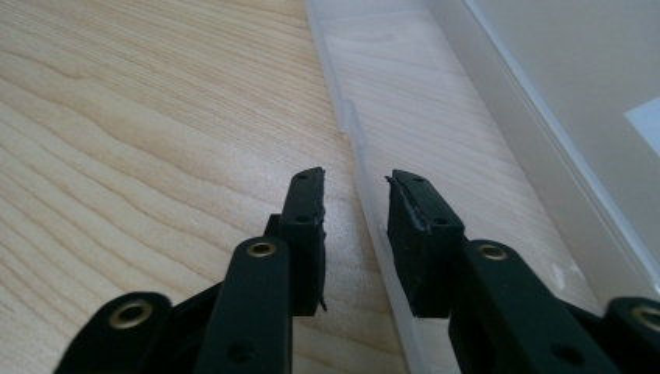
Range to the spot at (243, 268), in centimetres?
Around 6.5 cm.
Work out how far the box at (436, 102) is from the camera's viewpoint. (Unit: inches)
Around 6.0 in.
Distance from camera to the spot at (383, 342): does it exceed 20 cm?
Nope.
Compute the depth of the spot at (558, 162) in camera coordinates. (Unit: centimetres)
Around 13.4 cm.
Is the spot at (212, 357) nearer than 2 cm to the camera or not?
Nope.
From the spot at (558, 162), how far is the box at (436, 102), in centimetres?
Around 5.5 cm.
